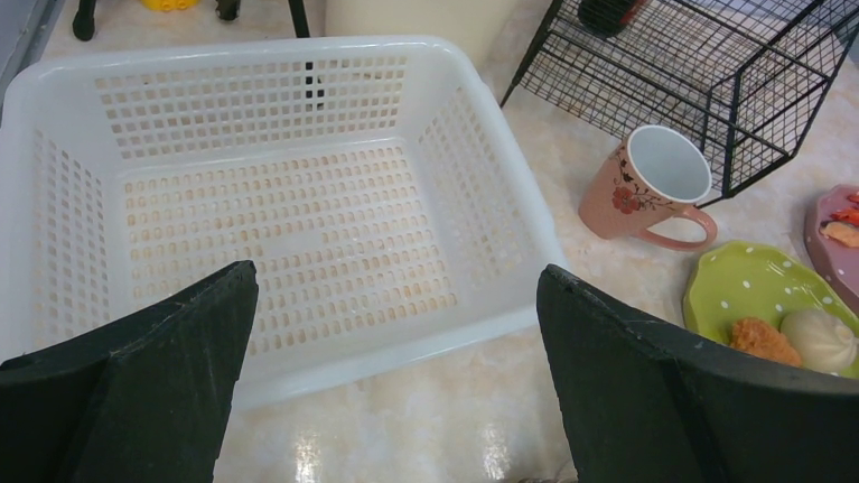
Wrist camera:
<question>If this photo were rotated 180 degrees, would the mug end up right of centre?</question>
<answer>no</answer>
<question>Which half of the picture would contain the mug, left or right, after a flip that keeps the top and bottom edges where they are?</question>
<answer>left</answer>
